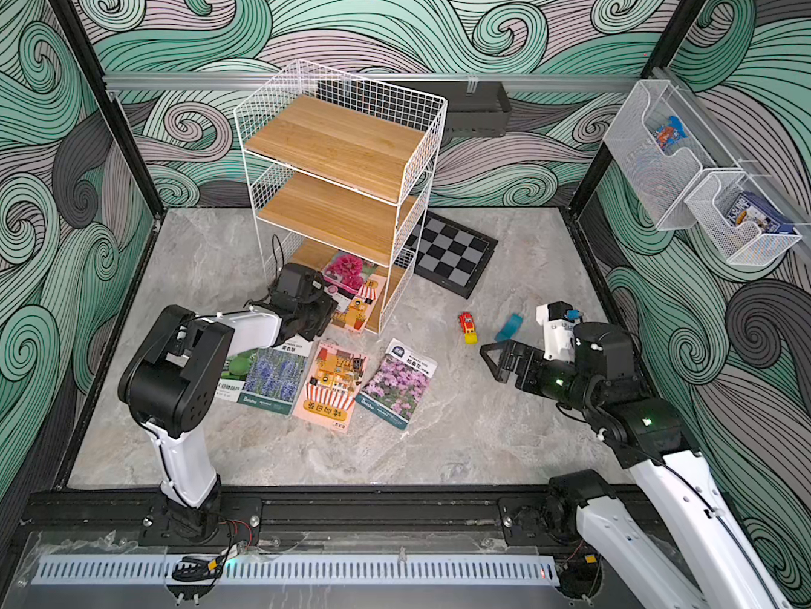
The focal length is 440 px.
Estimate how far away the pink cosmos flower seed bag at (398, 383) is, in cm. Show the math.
Opposite edges: (372, 369), (424, 397)
Actual span ≈ 11.8 cm
Apparent span = √((424 − 372)² + (397 − 369)²) = 59 px
Distance = focal length × actual span / apparent span = 440 × 11.8 / 59 = 88.0 cm
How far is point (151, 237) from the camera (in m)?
1.246
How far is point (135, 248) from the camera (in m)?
1.167
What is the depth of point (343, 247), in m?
0.836
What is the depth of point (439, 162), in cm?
117.8
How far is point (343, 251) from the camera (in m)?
0.831
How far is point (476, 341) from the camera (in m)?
0.964
